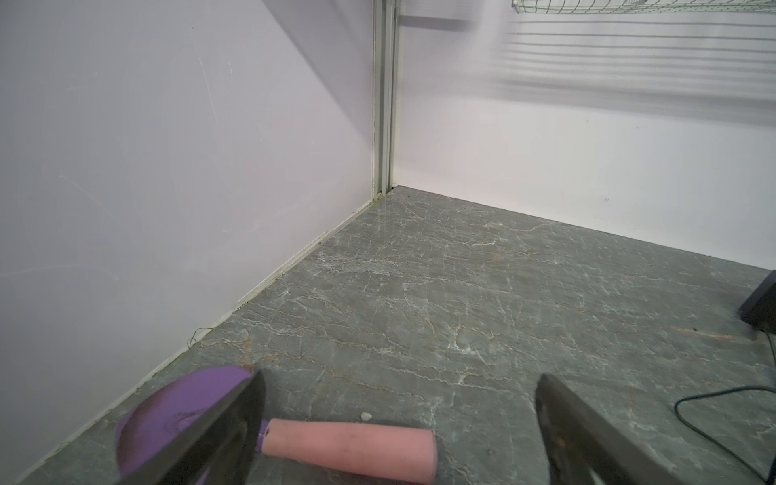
**Question:** Vertically, in the tool's frame, how far is it from the tool tip's line to the pink handle?
**Answer:** 8.7 centimetres down

**Question:** What distance along the pointing axis separates the jaws from the pink handle?
**Answer:** 2.9 centimetres

